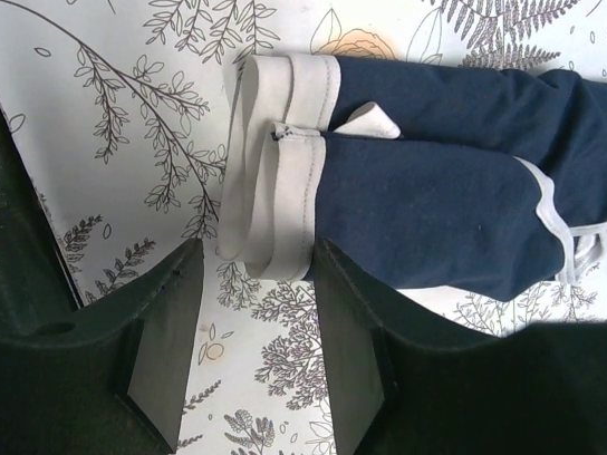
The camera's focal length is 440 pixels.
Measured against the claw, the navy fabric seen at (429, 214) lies right.
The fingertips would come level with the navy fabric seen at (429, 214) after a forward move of 2.0 centimetres.
